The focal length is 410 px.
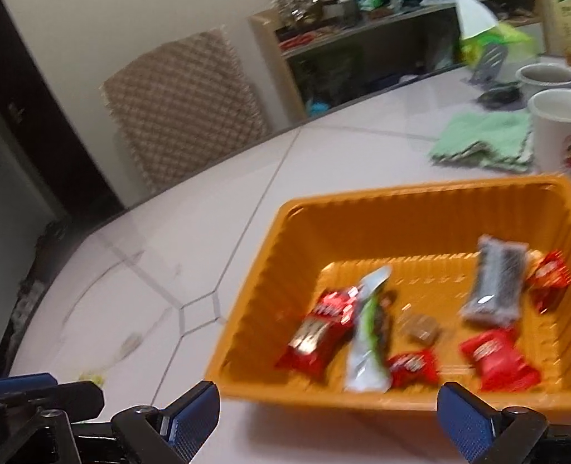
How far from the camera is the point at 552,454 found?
66 mm

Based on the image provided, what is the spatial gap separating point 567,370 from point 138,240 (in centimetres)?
59.6

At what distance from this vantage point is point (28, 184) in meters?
2.781

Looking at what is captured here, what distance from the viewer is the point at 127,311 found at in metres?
0.499

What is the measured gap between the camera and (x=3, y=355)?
1891 millimetres

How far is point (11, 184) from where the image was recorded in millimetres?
2604

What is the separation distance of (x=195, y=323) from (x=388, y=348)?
214 mm

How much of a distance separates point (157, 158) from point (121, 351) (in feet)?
3.092

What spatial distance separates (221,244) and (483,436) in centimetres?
46.0

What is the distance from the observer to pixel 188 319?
438mm

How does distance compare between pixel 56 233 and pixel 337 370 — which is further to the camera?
pixel 56 233

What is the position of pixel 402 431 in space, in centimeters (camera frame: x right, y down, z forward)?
(8.0, 13.7, 25.7)

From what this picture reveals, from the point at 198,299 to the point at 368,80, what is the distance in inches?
49.04

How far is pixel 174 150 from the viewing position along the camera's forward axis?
4.201 feet

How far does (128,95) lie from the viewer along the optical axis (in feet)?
3.871

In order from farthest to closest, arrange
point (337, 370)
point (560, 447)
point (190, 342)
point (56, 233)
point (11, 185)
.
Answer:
point (56, 233)
point (11, 185)
point (190, 342)
point (337, 370)
point (560, 447)

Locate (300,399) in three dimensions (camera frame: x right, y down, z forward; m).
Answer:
(0.008, 0.099, 0.234)

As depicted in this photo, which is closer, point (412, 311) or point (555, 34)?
point (412, 311)

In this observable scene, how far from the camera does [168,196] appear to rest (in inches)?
28.21

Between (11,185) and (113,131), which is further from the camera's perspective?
(11,185)

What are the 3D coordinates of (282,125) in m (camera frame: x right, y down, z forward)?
(-0.014, -0.404, 1.552)

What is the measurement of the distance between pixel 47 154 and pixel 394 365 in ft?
10.739

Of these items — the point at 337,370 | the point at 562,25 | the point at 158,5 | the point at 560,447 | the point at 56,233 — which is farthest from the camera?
the point at 56,233
